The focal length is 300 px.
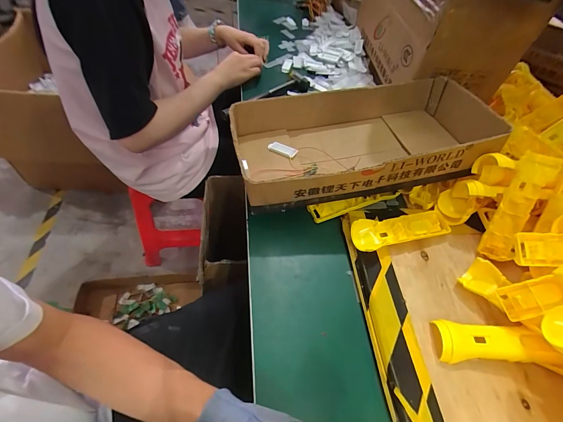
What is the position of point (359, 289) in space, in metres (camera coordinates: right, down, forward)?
(0.113, 0.115, 0.436)

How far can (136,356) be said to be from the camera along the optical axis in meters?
0.345

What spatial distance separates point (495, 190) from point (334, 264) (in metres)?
0.274

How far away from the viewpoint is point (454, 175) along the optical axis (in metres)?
0.501

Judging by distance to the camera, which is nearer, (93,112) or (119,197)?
(93,112)

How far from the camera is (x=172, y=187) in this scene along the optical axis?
797 mm

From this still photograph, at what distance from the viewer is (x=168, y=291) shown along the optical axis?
1149 mm

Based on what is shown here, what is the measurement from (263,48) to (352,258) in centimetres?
58.8

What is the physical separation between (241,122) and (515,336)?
53.8cm

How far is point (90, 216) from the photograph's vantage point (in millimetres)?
1291

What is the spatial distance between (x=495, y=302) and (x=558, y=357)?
3.24 inches

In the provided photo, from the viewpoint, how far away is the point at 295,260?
45.5 centimetres

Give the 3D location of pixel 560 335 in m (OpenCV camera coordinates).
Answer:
(0.309, 0.139, 0.333)

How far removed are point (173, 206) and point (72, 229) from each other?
1.358 ft

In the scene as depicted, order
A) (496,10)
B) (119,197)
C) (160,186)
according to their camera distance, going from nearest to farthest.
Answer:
1. (496,10)
2. (160,186)
3. (119,197)

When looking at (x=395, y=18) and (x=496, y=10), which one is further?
(x=395, y=18)

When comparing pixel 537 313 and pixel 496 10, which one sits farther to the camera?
pixel 496 10

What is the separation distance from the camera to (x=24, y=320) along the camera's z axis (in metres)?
0.279

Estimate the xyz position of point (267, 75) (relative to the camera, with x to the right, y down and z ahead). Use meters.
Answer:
(-0.037, -0.347, 0.768)

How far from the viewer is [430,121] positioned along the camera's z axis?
60.5cm

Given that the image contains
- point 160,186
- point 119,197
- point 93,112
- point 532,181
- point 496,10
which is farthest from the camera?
point 119,197

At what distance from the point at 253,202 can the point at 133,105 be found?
36.1 centimetres

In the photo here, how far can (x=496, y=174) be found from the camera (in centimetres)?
47.3
